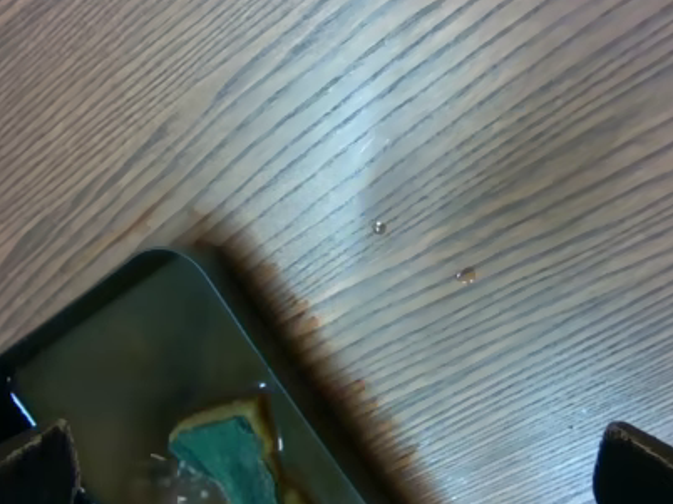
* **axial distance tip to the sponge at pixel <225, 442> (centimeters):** 14.2
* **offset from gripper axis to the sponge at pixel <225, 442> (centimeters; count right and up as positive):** (-5.7, -13.6)
